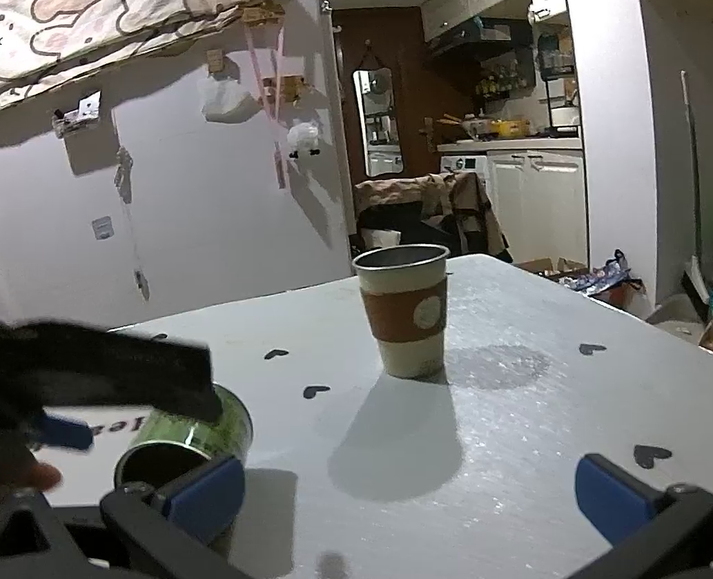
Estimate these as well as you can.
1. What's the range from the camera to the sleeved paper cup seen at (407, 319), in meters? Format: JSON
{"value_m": 0.420}
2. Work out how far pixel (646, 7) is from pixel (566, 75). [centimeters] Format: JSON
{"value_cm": 63.5}
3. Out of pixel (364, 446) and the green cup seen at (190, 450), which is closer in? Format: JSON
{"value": "green cup seen at (190, 450)"}
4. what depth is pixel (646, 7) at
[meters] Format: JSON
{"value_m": 1.343}
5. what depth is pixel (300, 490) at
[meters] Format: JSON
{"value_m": 0.310}
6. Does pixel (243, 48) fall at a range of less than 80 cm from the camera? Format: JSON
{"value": false}
